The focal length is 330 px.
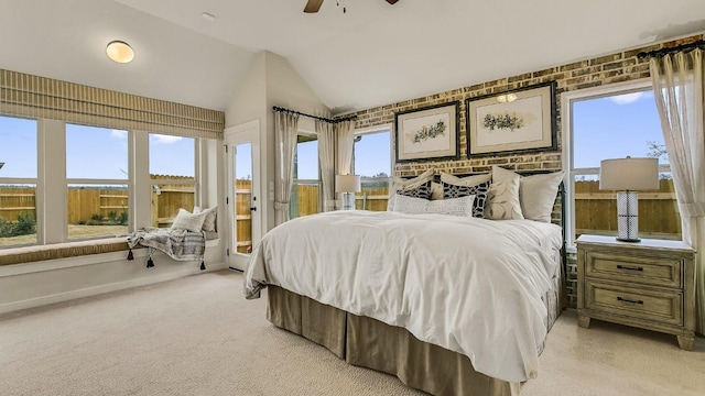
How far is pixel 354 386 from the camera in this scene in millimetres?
1862

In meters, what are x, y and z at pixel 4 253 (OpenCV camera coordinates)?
(-3.33, 0.53, 3.13)

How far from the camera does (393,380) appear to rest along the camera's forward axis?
1920 mm

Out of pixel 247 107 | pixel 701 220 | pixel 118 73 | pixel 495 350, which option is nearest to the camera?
pixel 495 350

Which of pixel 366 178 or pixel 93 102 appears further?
pixel 366 178

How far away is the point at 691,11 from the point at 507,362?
3126 millimetres

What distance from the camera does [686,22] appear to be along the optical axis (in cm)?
259

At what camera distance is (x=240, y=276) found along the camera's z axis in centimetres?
436

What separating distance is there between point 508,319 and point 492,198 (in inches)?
75.3

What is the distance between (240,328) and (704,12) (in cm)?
439

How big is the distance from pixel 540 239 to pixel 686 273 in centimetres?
105

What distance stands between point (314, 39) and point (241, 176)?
6.94 ft

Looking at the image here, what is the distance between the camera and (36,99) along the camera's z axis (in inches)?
133

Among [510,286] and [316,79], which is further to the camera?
[316,79]

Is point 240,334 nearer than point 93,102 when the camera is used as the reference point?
Yes

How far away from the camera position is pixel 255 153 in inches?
175

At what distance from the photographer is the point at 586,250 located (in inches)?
103

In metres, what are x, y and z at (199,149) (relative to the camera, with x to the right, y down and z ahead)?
(-2.29, -0.74, 4.91)

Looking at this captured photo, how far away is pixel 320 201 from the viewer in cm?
514

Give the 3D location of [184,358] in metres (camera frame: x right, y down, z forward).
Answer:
(-1.13, 1.08, 2.20)

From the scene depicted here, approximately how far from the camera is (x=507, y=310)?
4.56 ft

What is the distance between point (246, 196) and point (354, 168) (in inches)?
65.8

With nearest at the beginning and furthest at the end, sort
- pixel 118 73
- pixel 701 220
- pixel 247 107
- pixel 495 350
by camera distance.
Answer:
pixel 495 350 → pixel 701 220 → pixel 118 73 → pixel 247 107
